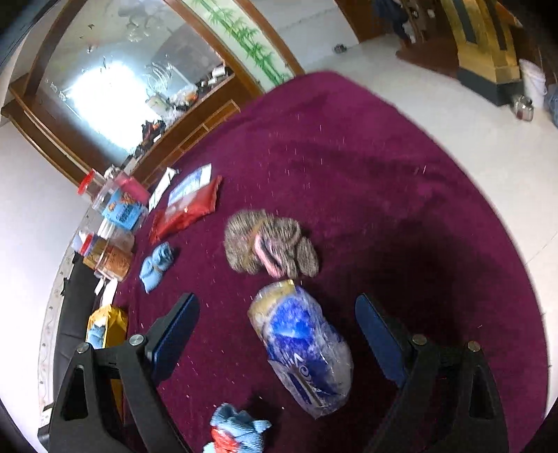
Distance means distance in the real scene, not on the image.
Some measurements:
[request] How far would I have to move to get from point (302,270) to point (267,202) in a straight line? Reply in plain English.
[reply] Estimated: 0.110 m.
[request] How much distance separates the camera from the blue-and-silver foil packet at pixel (303,352)? Reply in plain English.
[reply] It's about 0.100 m away.
[request] From the viewpoint of this shot, is point (302,270) under 0.07 m away? (Y/N)
[reply] N
[request] quick check: point (283,241) or point (267,202) closer to cam? Reply in plain English.
[reply] Should be point (283,241).
